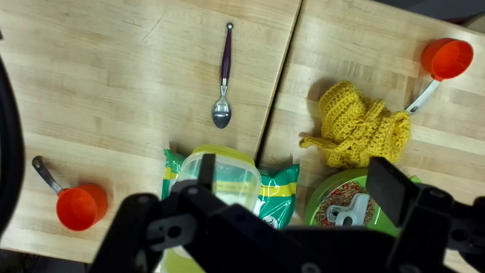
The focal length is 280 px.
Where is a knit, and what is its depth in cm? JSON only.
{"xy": [366, 132], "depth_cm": 42.3}
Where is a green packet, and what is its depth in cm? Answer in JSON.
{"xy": [278, 179], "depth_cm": 46.8}
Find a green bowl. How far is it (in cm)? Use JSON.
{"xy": [381, 224], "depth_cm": 53.1}
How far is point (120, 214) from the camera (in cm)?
9.9
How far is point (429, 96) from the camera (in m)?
0.502
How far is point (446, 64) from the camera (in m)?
0.473
